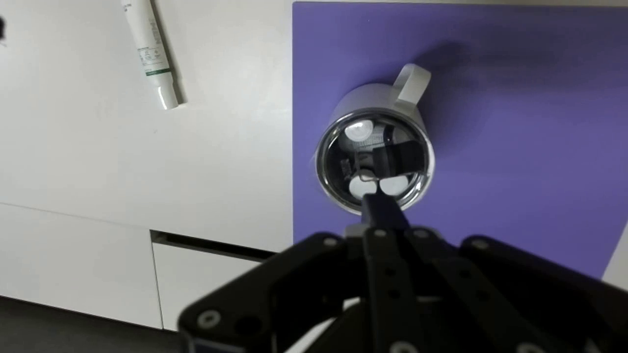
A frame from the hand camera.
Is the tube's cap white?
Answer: Yes, it's white.
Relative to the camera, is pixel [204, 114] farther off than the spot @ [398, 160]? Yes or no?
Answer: yes
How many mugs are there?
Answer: There is one mug.
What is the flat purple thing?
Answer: A mat or sheet.
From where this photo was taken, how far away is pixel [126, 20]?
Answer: approx. 34.4 cm
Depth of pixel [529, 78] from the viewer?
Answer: approx. 30.8 cm
